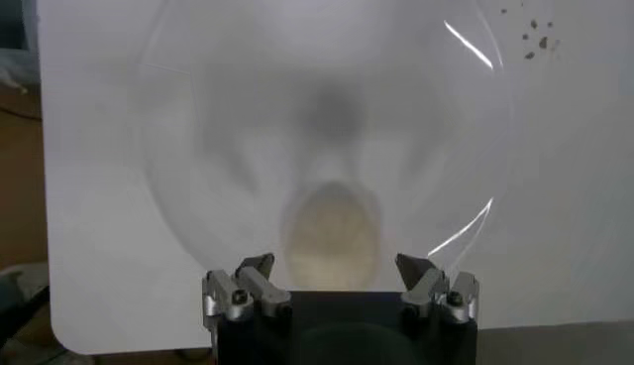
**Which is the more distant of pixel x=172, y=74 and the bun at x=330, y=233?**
The bun at x=330, y=233, I'd say.

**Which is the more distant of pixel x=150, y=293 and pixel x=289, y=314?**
Pixel x=150, y=293, I'd say.

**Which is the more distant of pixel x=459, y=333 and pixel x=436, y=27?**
Pixel x=436, y=27, I'd say.

